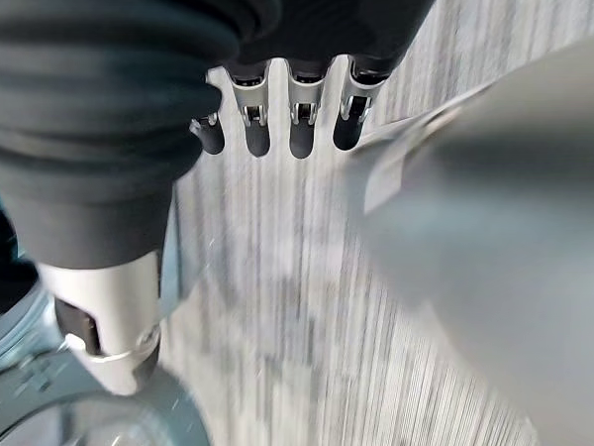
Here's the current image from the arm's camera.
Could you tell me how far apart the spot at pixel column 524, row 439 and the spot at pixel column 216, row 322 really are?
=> 63.4 centimeters
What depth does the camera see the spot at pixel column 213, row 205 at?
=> 63.9 centimeters
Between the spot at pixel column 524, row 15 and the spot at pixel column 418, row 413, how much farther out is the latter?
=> 18.6 centimeters
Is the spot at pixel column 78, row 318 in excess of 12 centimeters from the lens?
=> No
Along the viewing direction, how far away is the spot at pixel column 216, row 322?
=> 71.1 centimeters
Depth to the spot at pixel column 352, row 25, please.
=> 7.8 centimeters
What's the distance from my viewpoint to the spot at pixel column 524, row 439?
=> 55.5 centimeters
